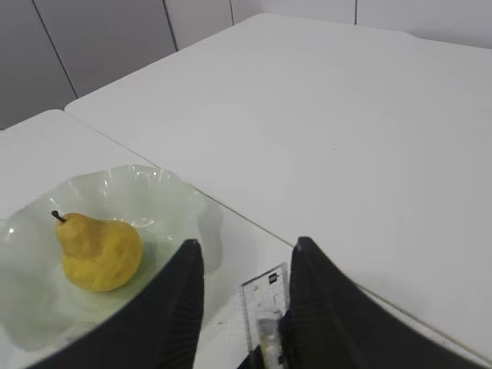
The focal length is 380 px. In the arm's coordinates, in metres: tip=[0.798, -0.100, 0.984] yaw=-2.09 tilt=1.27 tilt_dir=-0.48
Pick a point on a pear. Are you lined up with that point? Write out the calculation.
Pear: at (99, 249)
Where the gripper would land if it went straight down: below the picture
Gap right in the picture ≈ -0.152 m
Gap up in the picture ≈ 0.146 m
Picture right, in the arm's axes = (cos(yaw), sin(yaw)) = (cos(-2.09), sin(-2.09)) = (-0.496, -0.868)
Picture up, in the arm's axes = (-sin(yaw), cos(yaw)) = (0.868, -0.496)
Move = gap right × picture right + gap up × picture up = -0.152 × (-0.496, -0.868) + 0.146 × (0.868, -0.496) = (0.202, 0.060) m
Target = tip + move = (0.798, -0.100) + (0.202, 0.060) = (1.000, -0.040) m
Length of the move = √(0.202² + 0.060²) = 0.211 m
Lined up (within 0.02 m)? 0.211 ≥ 0.02, so no
